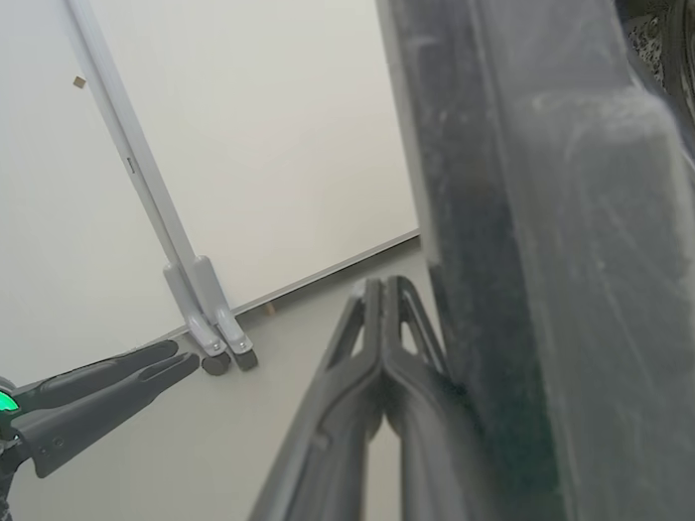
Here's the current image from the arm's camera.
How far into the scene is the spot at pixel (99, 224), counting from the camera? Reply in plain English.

From the lens, the spot at pixel (99, 224) is about 43.1 inches away.

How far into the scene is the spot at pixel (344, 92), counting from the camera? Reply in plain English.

From the lens, the spot at pixel (344, 92) is about 50.8 inches away.

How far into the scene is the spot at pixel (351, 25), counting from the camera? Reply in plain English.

From the lens, the spot at pixel (351, 25) is about 48.7 inches away.

